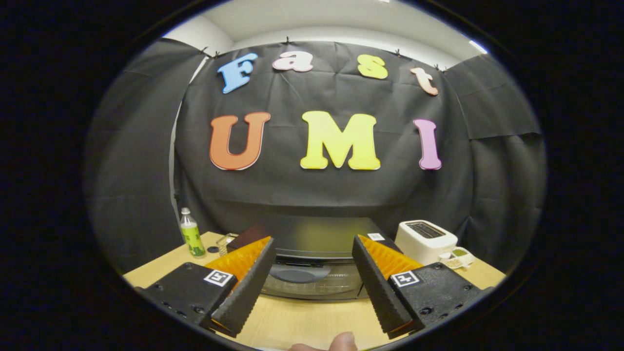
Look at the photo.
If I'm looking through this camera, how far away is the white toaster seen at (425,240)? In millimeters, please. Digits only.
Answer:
296
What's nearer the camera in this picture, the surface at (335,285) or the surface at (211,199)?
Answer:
surface at (335,285)
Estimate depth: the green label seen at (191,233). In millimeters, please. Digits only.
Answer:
341
